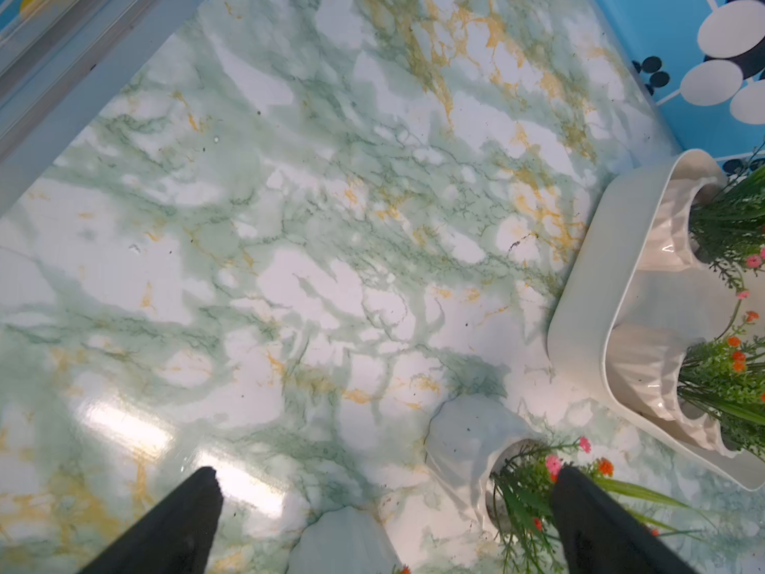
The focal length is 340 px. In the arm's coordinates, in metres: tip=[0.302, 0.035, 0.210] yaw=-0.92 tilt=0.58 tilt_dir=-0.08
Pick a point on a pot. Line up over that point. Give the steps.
Pot: pixel (473, 443)
Going straight down, the gripper lands at: (280, 347)
Offset right in the picture ≈ 0.142 m
Offset up in the picture ≈ -0.074 m
Picture right, in the arm's axes = (cos(yaw), sin(yaw)) = (cos(-0.92), sin(-0.92)) = (0.606, -0.796)
Picture up, in the arm's axes = (-sin(yaw), cos(yaw)) = (0.796, 0.606)
Move = offset right × picture right + offset up × picture up = 0.142 × (0.606, -0.796) + (-0.074) × (0.796, 0.606) = (0.027, -0.158) m
Target = tip + move = (0.302, 0.035) + (0.027, -0.158) = (0.329, -0.123) m
Length of the move = √(0.027² + (-0.158)²) = 0.160 m
Lined up before moving (within 0.02 m)? 0.160 ≥ 0.02, so no
